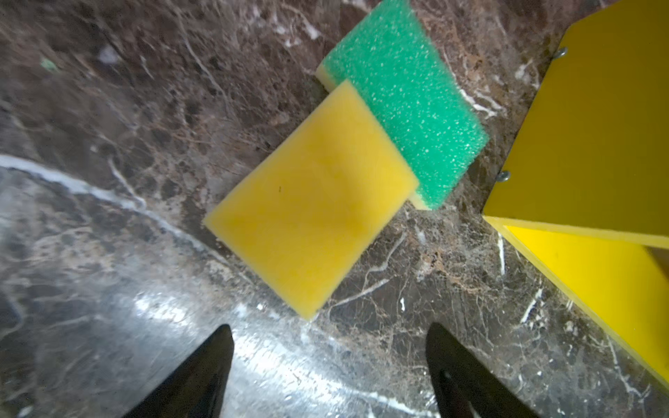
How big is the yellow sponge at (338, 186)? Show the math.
Actual size: about 9.7 cm
Opposite edges: (254, 271), (388, 137)
Apparent size = sqrt((388 - 254)^2 + (271 - 137)^2) = 190 px
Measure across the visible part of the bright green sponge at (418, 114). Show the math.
Actual size: about 11.3 cm
Opposite edges: (353, 28), (463, 173)
Apparent size = sqrt((463 - 353)^2 + (173 - 28)^2) = 182 px
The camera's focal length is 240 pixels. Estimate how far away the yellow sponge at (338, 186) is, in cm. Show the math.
Depth = focal length * actual size / apparent size = 240 * 9.7 / 190 = 12.3 cm
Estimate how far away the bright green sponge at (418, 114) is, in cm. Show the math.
Depth = focal length * actual size / apparent size = 240 * 11.3 / 182 = 14.9 cm
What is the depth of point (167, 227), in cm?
12.4
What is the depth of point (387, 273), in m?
0.17
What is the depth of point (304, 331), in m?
0.15
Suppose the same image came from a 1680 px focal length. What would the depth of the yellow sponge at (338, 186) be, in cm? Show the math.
Depth = focal length * actual size / apparent size = 1680 * 9.7 / 190 = 85.8 cm
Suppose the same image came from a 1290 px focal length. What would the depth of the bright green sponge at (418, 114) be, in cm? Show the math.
Depth = focal length * actual size / apparent size = 1290 * 11.3 / 182 = 80.1 cm
